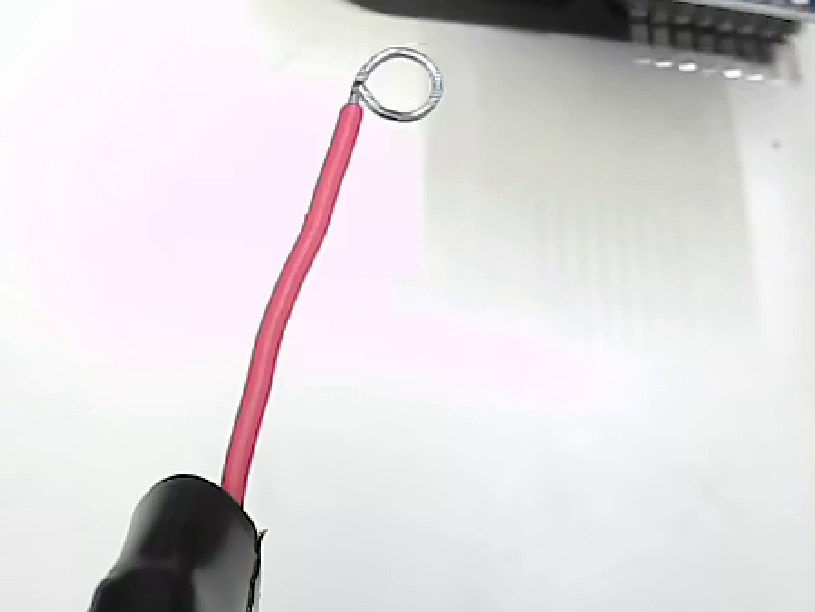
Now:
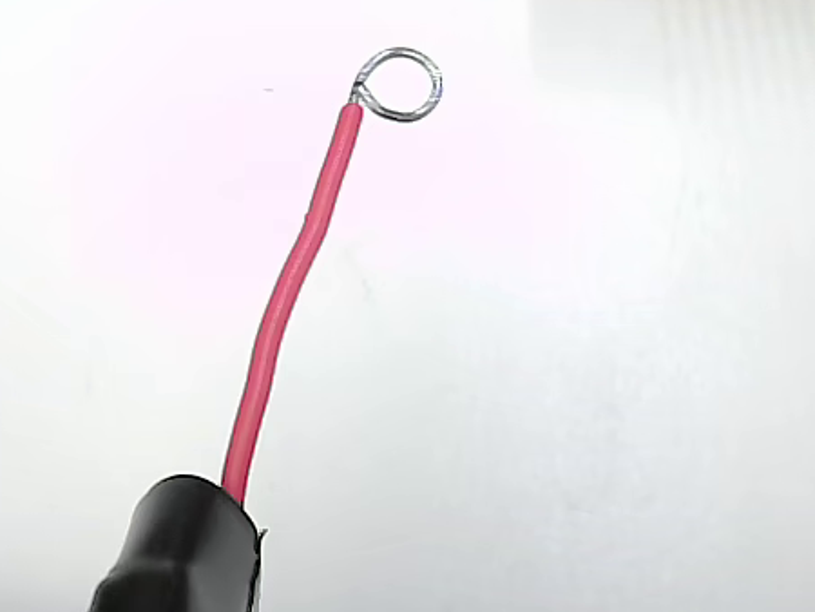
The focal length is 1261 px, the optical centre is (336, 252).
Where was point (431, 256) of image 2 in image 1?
[310, 460]
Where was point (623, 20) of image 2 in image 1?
[498, 239]
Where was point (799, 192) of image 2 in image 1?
[653, 401]
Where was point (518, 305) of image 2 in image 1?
[386, 505]
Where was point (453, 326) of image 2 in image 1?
[327, 524]
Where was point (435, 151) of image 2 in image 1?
[317, 364]
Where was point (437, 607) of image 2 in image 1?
out of view
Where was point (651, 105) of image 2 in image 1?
[518, 322]
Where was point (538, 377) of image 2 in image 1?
[401, 569]
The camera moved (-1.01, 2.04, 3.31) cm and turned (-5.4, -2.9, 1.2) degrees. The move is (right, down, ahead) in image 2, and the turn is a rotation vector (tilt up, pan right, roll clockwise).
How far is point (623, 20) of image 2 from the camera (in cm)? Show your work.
Match in image 1: (498, 239)
Lens distortion: too large to triangulate
Depth ≈ 28.6 cm
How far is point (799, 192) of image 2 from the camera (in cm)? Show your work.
Match in image 1: (653, 401)
Lens distortion: too large to triangulate
Depth ≈ 26.4 cm
